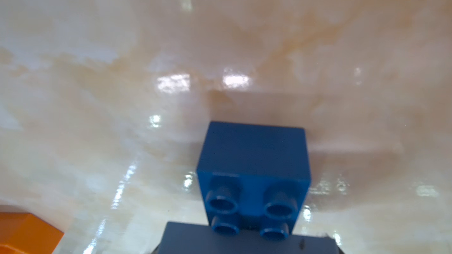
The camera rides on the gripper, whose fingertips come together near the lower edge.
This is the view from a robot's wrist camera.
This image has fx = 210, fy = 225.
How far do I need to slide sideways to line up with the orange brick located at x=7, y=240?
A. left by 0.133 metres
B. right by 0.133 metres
A. left by 0.133 metres

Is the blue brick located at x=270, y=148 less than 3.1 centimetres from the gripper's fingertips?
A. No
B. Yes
A. No

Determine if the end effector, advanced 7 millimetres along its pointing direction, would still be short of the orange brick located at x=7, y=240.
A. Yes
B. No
A. Yes

